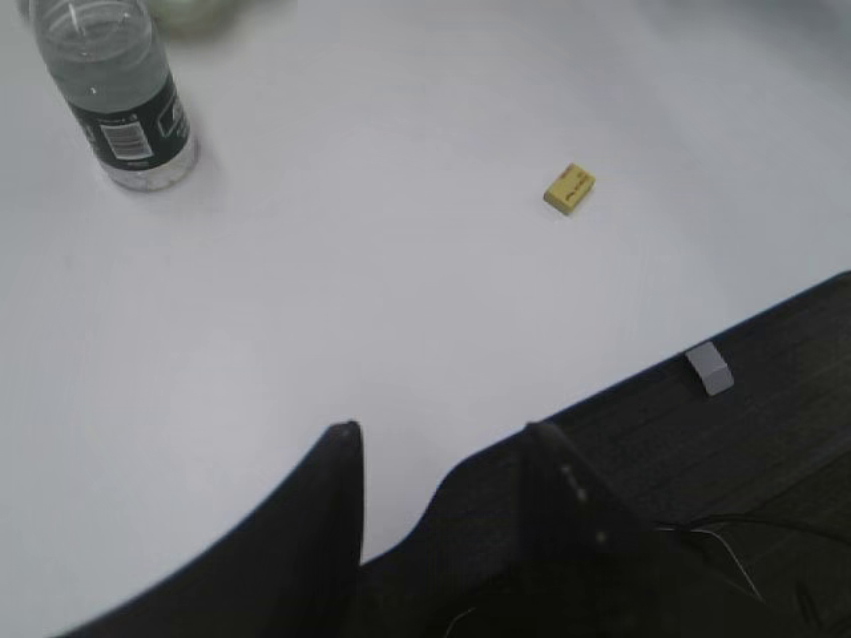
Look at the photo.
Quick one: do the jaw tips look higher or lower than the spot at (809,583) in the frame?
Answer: higher
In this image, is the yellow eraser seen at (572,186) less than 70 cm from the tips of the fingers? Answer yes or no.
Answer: yes
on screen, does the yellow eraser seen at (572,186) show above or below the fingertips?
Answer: above
